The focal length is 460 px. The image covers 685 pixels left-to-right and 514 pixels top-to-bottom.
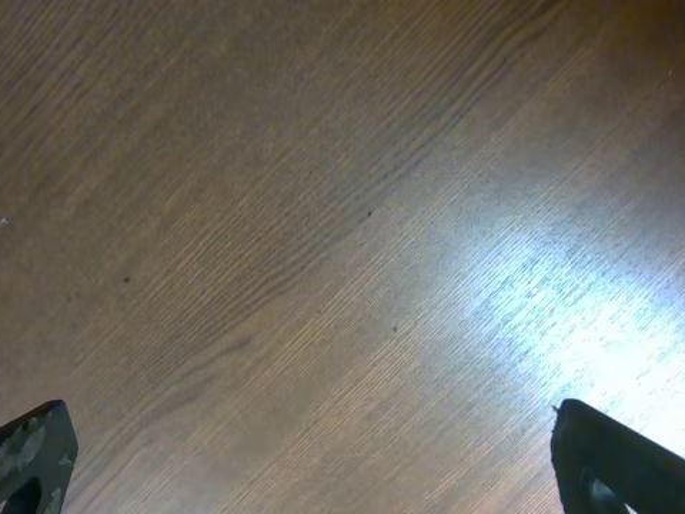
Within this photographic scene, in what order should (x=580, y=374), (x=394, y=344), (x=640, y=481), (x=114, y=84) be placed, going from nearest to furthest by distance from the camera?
(x=640, y=481) → (x=114, y=84) → (x=394, y=344) → (x=580, y=374)

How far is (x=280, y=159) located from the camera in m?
0.28

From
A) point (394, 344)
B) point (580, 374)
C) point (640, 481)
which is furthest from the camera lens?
point (580, 374)

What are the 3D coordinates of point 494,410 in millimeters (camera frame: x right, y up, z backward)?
(109, -111, -340)

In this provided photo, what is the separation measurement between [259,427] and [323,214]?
0.495 feet

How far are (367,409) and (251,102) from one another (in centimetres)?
21.6

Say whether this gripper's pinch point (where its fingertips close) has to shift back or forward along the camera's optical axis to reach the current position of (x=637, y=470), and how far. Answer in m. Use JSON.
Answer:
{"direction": "back", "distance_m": 0.022}

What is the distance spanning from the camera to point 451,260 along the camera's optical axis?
311 mm

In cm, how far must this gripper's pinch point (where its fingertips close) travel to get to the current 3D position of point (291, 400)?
22.8

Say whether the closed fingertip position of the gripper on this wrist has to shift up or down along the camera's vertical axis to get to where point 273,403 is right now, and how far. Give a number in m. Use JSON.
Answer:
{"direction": "down", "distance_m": 0.064}

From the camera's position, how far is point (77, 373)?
11.22 inches

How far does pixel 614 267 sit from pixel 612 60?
0.449ft

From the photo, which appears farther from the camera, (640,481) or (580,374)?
(580,374)

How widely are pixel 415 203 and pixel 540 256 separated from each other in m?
0.10

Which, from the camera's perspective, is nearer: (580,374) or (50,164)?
(50,164)

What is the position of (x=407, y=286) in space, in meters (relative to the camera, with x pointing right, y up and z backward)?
(0.042, -0.019, -0.309)

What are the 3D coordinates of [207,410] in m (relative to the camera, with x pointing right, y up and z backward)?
(-0.090, -0.102, -0.304)

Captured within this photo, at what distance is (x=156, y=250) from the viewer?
278 millimetres

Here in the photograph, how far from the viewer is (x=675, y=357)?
35.6cm

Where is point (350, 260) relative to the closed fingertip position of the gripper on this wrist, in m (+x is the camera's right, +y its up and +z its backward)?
(0.010, 0.032, -0.205)

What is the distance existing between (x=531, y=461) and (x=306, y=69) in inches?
12.65

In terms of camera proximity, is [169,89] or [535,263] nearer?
[169,89]

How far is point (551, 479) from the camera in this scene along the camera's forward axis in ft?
1.18

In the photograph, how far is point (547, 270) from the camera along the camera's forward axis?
324 millimetres

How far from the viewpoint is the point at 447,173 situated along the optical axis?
0.980ft

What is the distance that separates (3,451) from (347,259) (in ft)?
0.78

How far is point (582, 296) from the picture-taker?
332 mm
